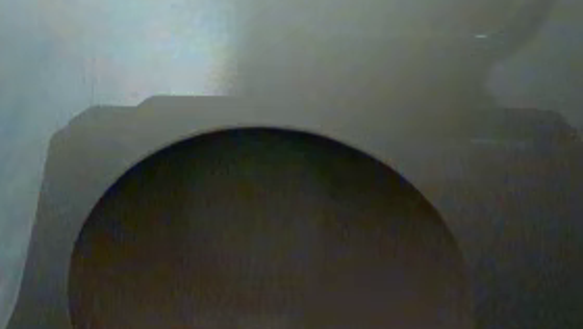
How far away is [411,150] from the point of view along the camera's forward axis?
7.6 cm

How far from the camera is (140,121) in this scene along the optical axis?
7.5 cm

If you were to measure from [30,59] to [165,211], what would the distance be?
0.071ft

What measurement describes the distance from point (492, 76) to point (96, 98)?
0.141ft

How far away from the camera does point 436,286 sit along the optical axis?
0.08m

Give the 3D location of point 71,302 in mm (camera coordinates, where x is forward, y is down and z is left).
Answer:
(81, 17, 26)

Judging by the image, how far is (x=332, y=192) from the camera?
77mm

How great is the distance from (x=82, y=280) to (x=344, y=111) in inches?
1.45

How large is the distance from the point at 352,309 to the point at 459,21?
0.04 m

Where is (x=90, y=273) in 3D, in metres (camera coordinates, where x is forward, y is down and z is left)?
(0.080, 0.013, 0.024)

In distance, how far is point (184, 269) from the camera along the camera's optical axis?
80 millimetres

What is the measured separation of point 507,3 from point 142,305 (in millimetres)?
53

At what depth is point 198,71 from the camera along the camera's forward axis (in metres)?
0.07

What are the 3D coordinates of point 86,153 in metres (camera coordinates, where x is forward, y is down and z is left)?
(0.076, -0.001, 0.023)

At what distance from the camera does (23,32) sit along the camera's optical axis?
0.07m

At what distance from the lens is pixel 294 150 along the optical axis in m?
0.08

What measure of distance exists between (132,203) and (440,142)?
36mm

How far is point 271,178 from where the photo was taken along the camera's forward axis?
3.03 inches
